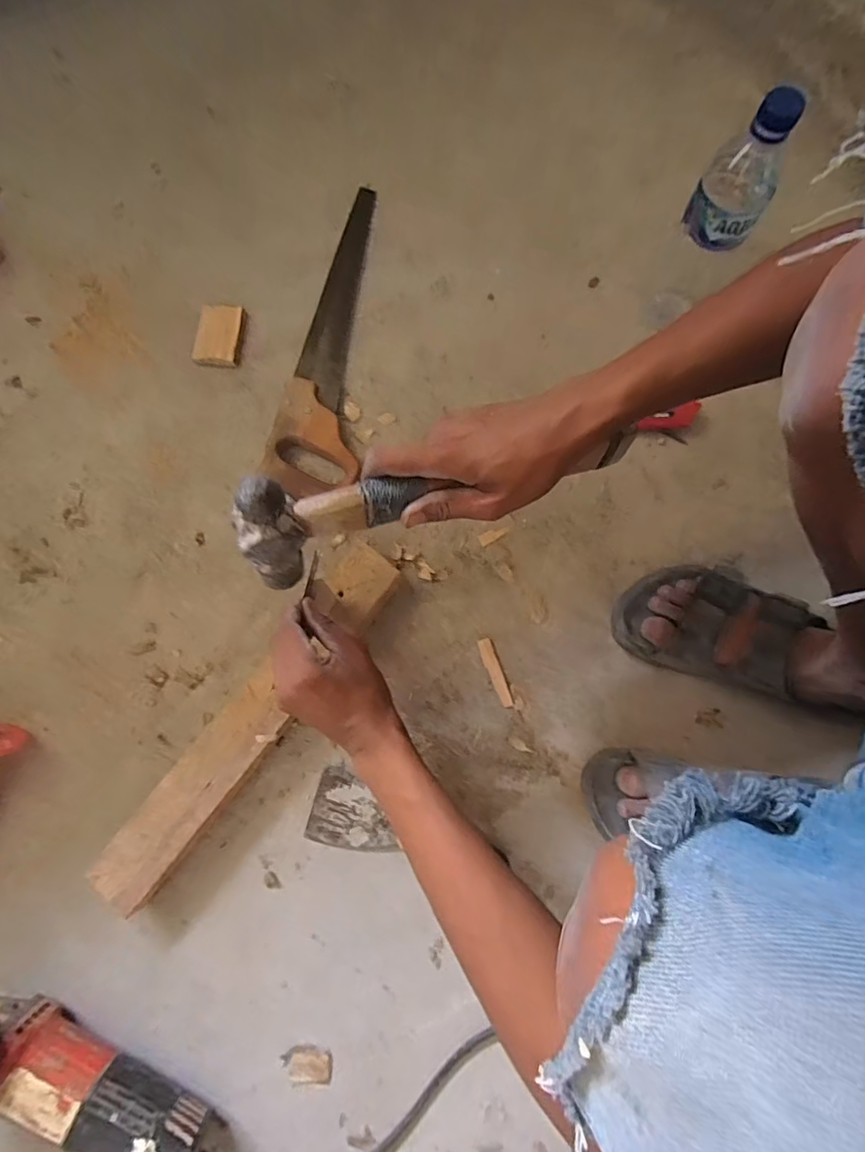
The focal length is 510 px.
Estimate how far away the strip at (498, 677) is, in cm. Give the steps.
Opposite edges: (481, 638), (510, 708)
True span ≈ 8.0 cm
Span in pixels = √((510 − 481)² + (708 − 638)²) = 76 px
Depth = focal length × true span ÷ span in pixels = 510 × 8.0 ÷ 76 = 53.7 cm
